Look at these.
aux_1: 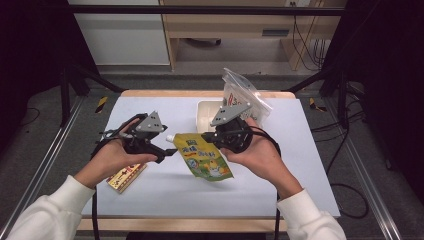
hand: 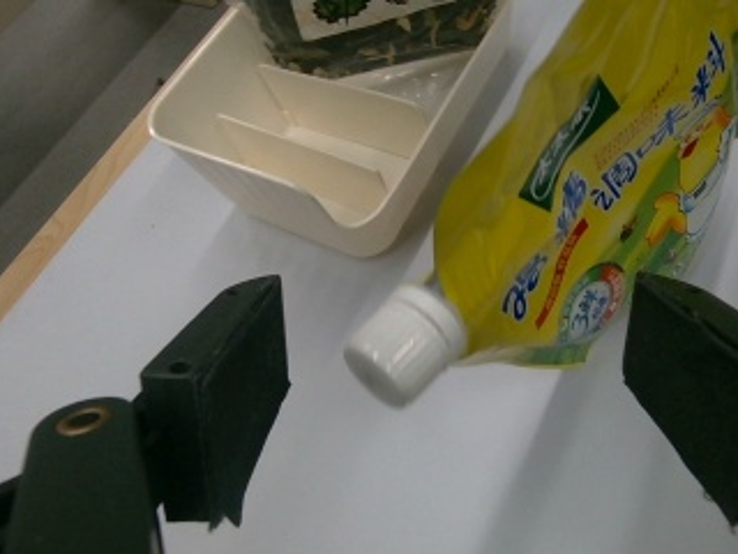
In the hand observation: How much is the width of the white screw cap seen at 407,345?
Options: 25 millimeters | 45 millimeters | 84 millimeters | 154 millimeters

25 millimeters

